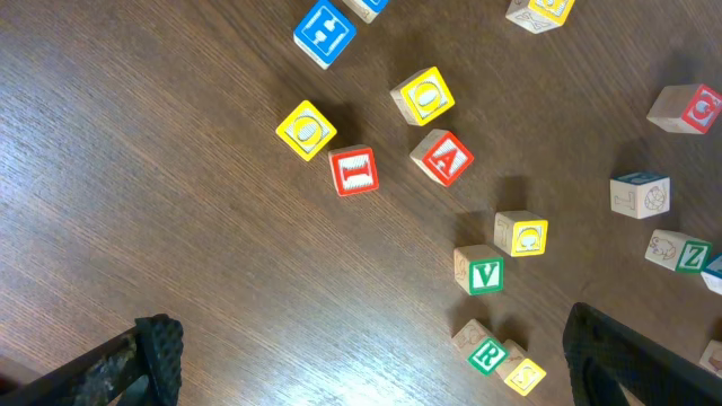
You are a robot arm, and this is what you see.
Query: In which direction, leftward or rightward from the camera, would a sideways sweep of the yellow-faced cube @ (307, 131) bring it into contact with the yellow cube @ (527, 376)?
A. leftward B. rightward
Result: B
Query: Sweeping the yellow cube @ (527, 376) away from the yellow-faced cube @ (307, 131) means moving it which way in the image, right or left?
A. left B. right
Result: B
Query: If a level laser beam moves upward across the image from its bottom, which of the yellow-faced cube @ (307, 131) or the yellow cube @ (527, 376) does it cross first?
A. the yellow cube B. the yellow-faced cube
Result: A
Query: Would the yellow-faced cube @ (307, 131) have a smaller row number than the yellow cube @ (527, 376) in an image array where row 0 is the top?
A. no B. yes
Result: B
